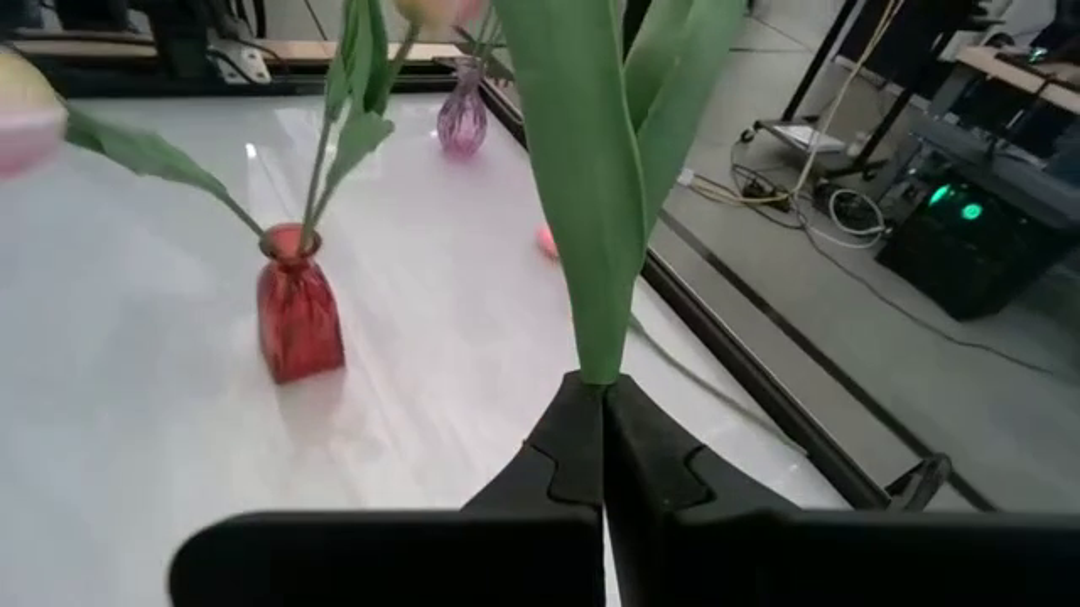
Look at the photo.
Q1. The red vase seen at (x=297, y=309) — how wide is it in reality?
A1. Something like 49mm.

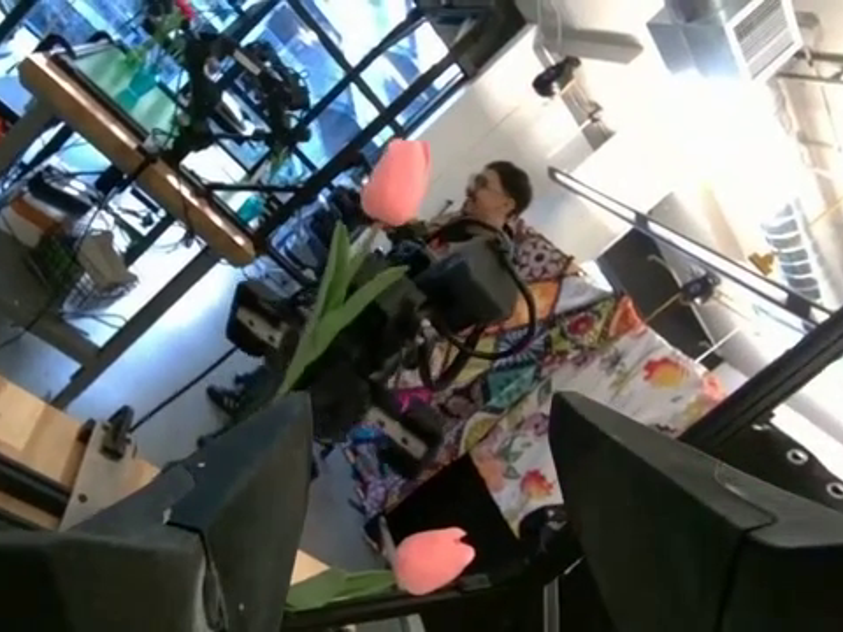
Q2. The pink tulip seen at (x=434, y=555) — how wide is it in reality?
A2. Something like 32mm.

